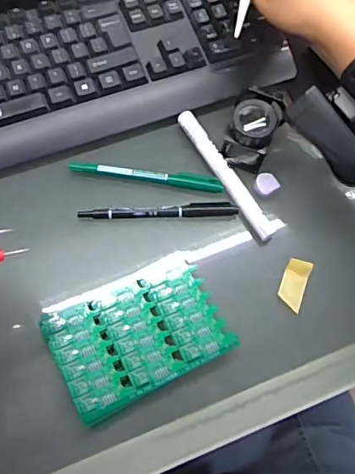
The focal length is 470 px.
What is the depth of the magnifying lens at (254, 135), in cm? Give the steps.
Edges: (266, 92), (240, 169)
Actual size ≈ 7.2 cm
Apparent size = √((266 - 240)² + (169 - 92)²) = 81 px
Depth = focal length · actual size / apparent size = 470 · 7.2 / 81 = 41.8 cm
